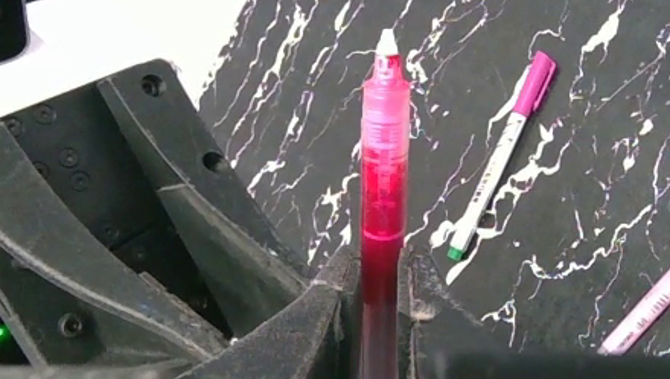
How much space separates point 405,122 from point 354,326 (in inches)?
1.63

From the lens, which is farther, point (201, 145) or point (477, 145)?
point (477, 145)

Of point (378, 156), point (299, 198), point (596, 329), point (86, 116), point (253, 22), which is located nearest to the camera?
point (378, 156)

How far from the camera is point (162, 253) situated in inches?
8.96

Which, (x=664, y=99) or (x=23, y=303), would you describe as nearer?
(x=23, y=303)

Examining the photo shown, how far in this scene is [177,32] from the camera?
682 mm

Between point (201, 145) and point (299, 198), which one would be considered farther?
point (299, 198)

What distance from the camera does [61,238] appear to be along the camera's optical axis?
19.0 centimetres

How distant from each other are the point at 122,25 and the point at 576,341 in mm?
508

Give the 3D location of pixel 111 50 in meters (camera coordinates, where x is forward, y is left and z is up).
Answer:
(0.658, 0.211, 0.133)

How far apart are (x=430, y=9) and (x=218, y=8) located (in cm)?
28.0

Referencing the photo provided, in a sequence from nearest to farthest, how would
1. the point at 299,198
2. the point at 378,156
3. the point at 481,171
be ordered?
the point at 378,156 < the point at 481,171 < the point at 299,198

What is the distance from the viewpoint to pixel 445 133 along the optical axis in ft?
1.48

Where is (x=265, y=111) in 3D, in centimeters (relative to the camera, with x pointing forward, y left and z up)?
(60.4, 6.0, 7.0)

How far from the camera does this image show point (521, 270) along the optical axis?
15.17 inches

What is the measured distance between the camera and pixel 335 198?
51.3cm

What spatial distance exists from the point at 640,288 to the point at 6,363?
301 mm

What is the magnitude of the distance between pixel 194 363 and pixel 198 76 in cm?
55.6

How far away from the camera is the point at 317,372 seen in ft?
0.27

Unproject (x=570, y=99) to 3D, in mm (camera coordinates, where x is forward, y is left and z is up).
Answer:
(388, -144, 55)

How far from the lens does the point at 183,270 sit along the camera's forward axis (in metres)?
0.23

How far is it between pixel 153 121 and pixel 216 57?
485 millimetres

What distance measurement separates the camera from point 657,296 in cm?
31.9
